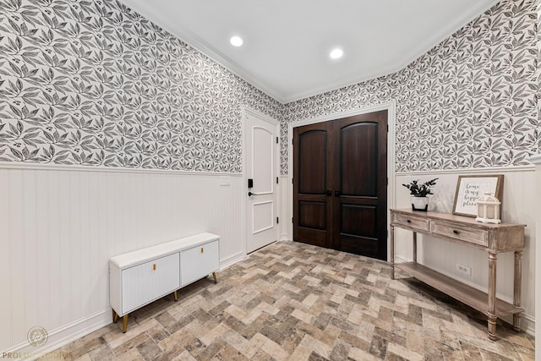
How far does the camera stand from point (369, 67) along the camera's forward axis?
8.83 feet

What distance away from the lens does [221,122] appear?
2.53 m

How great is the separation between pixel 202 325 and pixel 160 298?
0.50 meters

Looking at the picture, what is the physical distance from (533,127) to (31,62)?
358cm

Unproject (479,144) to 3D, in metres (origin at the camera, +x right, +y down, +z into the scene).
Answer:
(1.93, -0.33, 1.80)

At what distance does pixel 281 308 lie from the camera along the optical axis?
1726 millimetres

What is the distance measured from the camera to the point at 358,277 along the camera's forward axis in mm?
2256

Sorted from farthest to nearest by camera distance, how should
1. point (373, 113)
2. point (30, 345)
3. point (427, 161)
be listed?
1. point (373, 113)
2. point (427, 161)
3. point (30, 345)

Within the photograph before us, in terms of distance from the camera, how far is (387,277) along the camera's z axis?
2254mm

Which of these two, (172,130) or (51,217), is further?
(172,130)

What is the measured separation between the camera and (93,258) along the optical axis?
150 centimetres

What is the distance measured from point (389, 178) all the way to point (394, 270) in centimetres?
117

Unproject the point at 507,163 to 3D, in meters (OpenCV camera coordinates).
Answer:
(1.98, -0.14, 1.62)

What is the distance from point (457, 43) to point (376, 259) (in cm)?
266

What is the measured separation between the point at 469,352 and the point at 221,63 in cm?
349

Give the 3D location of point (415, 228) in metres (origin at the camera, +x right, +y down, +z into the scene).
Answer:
(1.48, 0.49, 1.99)

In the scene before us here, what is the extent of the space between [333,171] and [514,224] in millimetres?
1905

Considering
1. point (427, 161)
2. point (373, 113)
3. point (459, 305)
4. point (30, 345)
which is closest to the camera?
point (30, 345)

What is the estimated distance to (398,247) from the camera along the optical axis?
263 centimetres

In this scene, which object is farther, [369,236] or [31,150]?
[369,236]

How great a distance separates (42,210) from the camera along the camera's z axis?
4.24ft

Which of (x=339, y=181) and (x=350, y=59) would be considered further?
(x=339, y=181)

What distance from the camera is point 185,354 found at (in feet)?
4.18
